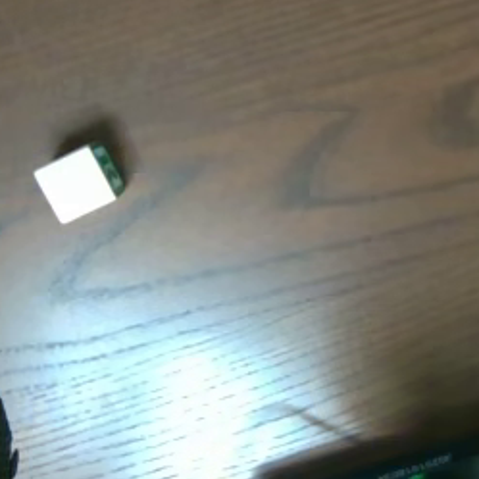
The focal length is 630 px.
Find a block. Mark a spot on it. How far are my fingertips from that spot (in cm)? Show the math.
Where the fingertips would meet: pixel (302, 438), depth ~ 9.5 cm
Block: pixel (81, 183), depth ~ 30.7 cm
Forward = object depth - fingertip depth = 30.7 - 9.5 = 21.2 cm
Right of the fingertips ~ -10.9 cm
Down from the fingertips ~ -4.7 cm
Straight-line distance = sqrt(forward**2 + right**2 + down**2) = sqrt(21.2**2 + (-10.9)**2 + (-4.7)**2) = 24.3 cm
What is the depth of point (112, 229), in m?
0.343
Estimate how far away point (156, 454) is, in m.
0.369
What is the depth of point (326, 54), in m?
0.335
